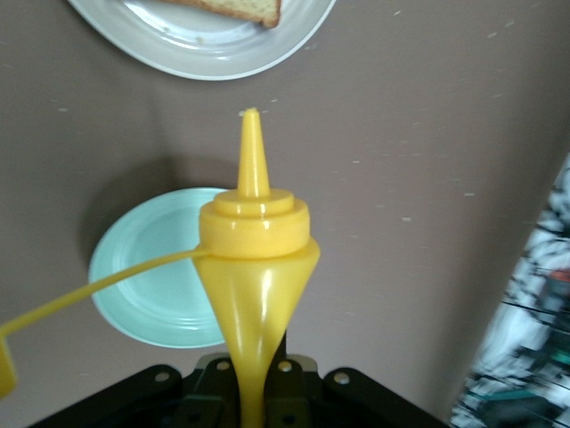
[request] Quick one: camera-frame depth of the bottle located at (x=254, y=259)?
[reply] About 10.8cm.
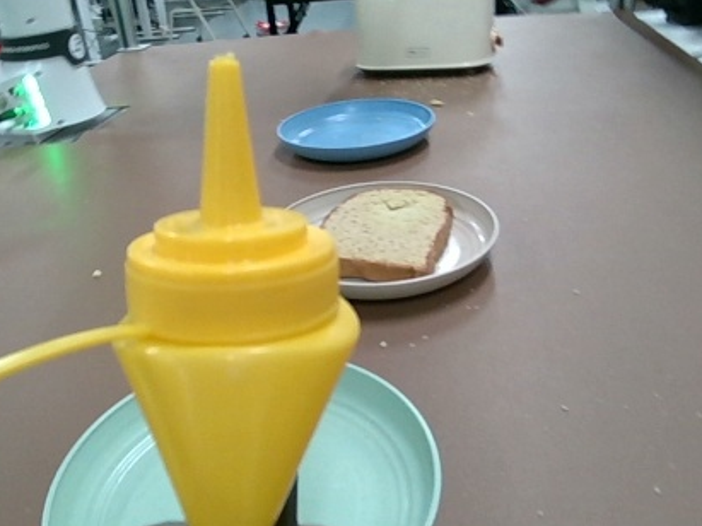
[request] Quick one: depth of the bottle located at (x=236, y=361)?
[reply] About 10.5cm.
